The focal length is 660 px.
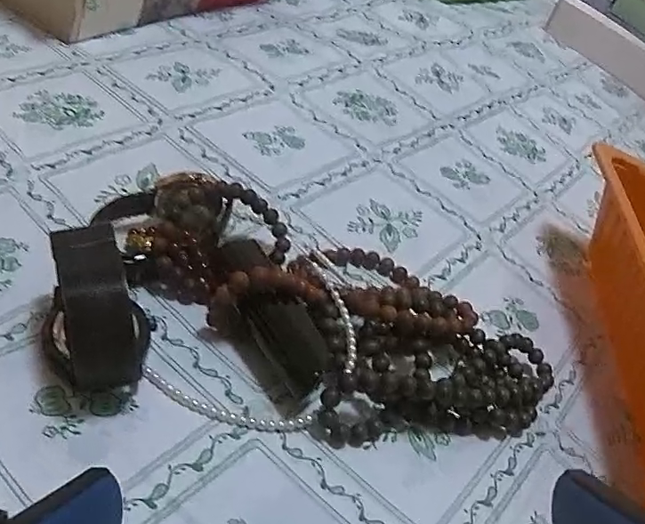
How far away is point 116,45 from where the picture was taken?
42.9cm

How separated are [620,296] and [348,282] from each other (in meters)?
0.15

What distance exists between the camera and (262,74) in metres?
0.45

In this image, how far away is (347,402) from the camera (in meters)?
0.26

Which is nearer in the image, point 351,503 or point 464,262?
point 351,503

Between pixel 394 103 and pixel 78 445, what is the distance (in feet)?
1.14

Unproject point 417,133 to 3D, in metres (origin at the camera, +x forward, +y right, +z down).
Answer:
(0.455, 0.066, -0.091)

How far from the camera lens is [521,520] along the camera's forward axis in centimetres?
24.1

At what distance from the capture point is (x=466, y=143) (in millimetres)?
466

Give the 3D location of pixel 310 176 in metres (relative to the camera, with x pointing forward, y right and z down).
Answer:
(0.371, -0.007, -0.048)

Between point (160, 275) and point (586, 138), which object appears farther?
point (586, 138)

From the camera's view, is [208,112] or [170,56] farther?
[170,56]

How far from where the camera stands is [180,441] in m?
0.22

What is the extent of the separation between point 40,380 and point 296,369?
0.10 m

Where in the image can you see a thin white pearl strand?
(269, 423)

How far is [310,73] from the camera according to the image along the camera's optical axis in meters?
0.47

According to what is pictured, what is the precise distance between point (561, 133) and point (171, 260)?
0.40m

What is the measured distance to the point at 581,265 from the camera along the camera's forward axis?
39.9 centimetres
